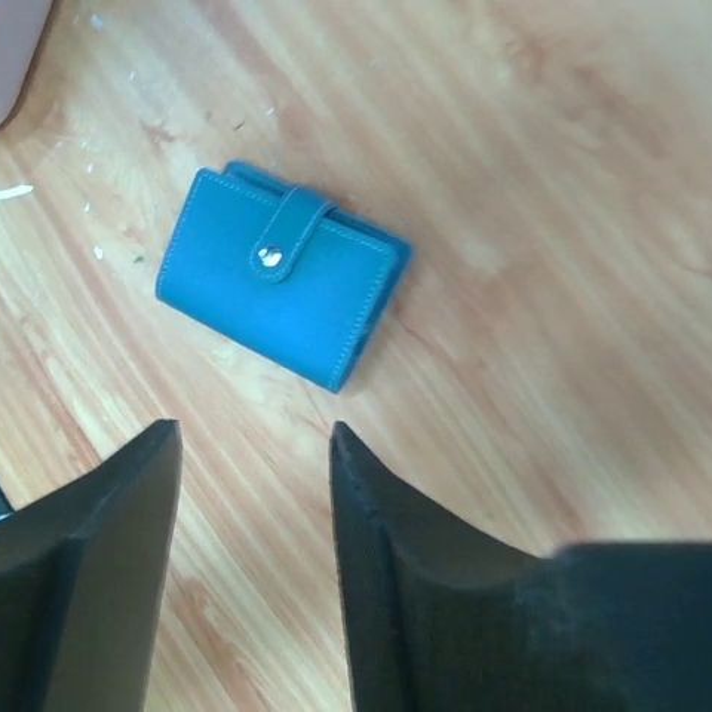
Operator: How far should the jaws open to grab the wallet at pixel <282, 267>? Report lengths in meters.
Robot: 0.107 m.
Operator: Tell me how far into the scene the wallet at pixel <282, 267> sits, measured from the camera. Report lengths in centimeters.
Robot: 29.2 cm.
